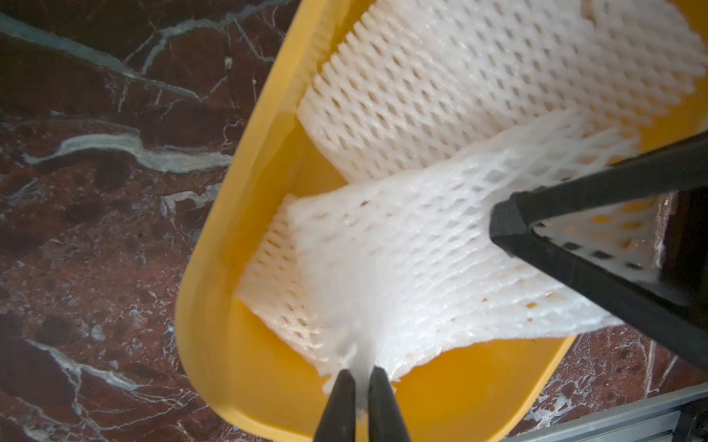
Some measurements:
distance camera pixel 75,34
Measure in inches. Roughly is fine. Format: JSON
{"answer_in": 5}
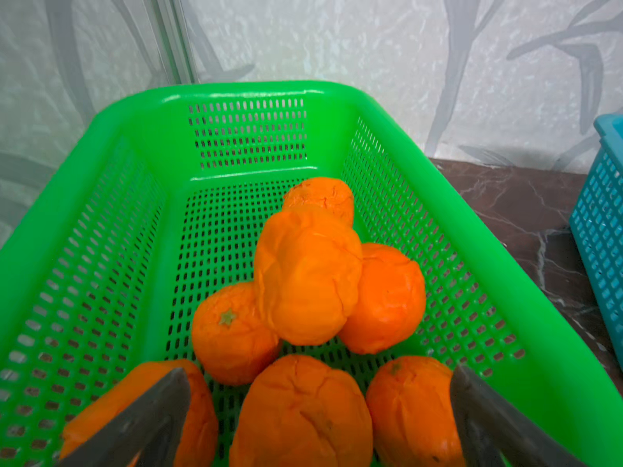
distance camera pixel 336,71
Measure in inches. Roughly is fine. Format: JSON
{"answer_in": 15}
